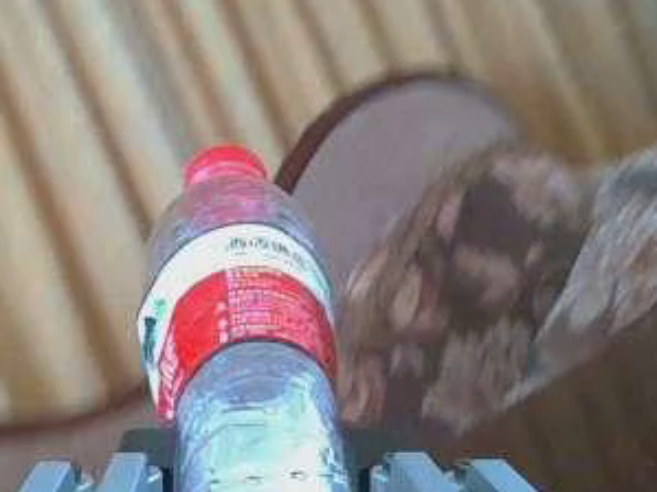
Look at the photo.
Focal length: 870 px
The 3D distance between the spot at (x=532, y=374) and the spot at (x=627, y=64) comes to 5.6 ft.
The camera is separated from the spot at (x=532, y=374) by 5.0 ft.
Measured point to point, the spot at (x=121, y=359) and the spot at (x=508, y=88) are 4.6 ft apart.
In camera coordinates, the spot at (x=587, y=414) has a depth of 1.8 ft.
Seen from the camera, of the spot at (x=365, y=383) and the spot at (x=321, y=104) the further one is the spot at (x=321, y=104).
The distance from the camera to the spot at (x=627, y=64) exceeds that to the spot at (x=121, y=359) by 2.3 ft.
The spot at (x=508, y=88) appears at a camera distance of 8.9 ft.
